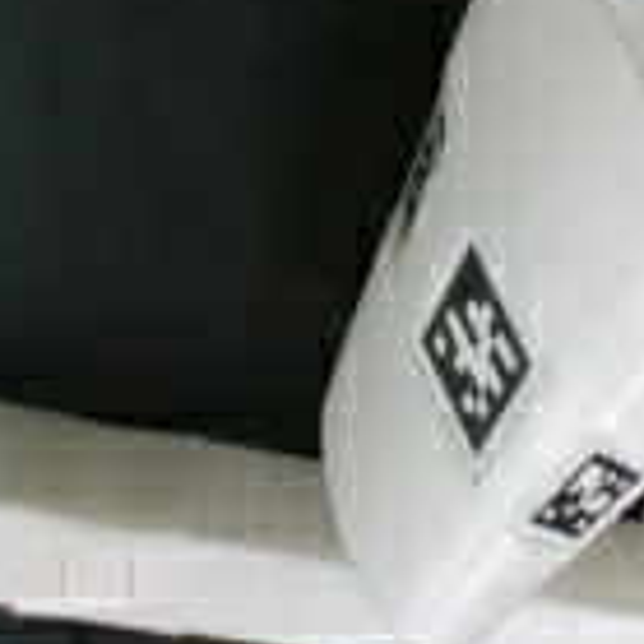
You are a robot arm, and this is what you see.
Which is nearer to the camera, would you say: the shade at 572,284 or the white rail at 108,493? The shade
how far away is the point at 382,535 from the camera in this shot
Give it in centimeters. About 18.2 cm
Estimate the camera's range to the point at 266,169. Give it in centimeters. About 22.1 cm
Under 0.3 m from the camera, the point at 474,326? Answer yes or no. Yes
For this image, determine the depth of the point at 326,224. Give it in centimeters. About 22.5 cm
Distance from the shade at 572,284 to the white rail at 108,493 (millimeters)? About 148 mm
